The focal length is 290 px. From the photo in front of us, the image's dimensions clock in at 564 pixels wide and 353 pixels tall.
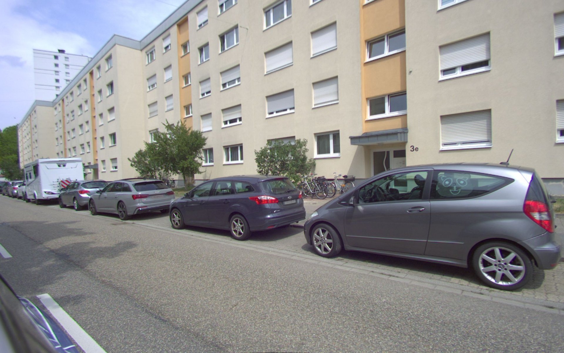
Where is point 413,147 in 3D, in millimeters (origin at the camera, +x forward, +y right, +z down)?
(12712, 5887, -1196)

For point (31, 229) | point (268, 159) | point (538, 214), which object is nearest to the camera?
point (538, 214)

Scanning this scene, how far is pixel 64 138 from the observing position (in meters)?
51.5

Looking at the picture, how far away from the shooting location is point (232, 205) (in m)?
6.95

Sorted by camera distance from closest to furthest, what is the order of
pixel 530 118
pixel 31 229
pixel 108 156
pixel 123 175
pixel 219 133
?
pixel 31 229, pixel 530 118, pixel 219 133, pixel 123 175, pixel 108 156

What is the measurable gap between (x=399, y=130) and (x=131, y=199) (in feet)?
37.7

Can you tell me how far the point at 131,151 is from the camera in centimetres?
3190

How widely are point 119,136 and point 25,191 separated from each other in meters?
11.2

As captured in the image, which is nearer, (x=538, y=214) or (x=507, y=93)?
(x=538, y=214)

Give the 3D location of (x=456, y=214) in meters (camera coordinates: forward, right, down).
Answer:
(3.92, 2.40, 0.51)

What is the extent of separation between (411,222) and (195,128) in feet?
76.4

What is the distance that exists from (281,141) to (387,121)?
5427 millimetres

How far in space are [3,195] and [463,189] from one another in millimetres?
42537

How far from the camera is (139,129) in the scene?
1284 inches

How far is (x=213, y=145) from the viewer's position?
2333 cm

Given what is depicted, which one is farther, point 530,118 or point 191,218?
point 530,118

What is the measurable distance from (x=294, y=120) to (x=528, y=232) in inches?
574

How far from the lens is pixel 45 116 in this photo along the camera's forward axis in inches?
2214

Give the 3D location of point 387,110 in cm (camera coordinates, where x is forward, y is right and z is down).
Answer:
(1390, 523, -301)

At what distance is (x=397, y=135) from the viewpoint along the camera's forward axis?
39.6 ft

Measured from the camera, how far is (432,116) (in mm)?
12143

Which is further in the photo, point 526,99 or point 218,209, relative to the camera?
point 526,99

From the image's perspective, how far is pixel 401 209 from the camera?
4.36m
